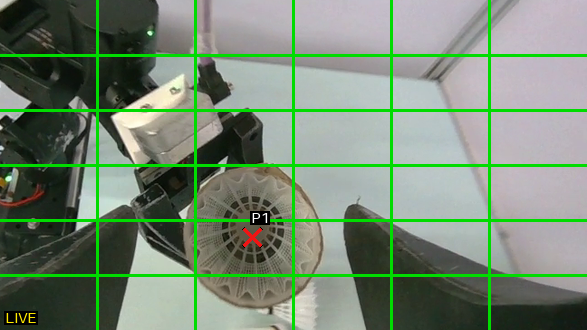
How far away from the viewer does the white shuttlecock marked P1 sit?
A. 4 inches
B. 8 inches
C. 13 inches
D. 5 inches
B
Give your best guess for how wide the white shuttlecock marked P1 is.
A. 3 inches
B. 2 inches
A
